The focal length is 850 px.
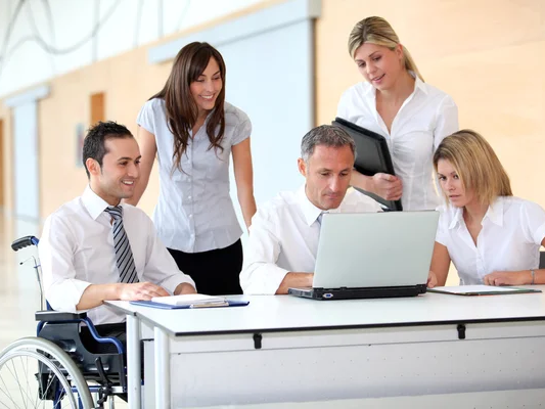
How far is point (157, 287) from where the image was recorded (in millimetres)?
2764

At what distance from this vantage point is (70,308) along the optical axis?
286 cm

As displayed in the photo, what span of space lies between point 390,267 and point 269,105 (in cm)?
662

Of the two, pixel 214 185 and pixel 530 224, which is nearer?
pixel 530 224

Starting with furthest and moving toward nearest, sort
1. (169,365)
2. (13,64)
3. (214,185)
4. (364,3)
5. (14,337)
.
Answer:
(13,64) → (364,3) → (14,337) → (214,185) → (169,365)

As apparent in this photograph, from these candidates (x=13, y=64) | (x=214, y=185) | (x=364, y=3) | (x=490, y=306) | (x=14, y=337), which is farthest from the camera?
(x=13, y=64)

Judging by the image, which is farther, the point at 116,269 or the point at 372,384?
the point at 116,269

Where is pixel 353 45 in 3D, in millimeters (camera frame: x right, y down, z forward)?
(364, -717, 3818)

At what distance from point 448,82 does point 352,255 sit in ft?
14.6

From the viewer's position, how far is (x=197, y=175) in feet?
12.9

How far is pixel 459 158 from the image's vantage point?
10.8 ft

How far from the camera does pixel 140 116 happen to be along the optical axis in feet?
12.9

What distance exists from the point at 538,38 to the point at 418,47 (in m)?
1.43

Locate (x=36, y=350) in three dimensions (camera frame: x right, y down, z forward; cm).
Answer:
(-82, 50, 292)

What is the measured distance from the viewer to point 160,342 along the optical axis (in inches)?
84.1

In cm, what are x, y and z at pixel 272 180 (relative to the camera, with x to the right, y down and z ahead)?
(0, -26, 917)

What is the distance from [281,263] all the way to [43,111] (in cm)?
1707

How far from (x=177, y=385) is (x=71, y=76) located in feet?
52.0

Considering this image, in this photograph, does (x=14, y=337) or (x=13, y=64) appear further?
(x=13, y=64)

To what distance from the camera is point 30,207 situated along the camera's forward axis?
20.1 metres

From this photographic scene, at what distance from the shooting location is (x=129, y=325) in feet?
7.98

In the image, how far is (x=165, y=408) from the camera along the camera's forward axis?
2141mm

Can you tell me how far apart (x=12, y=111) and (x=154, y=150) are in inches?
740
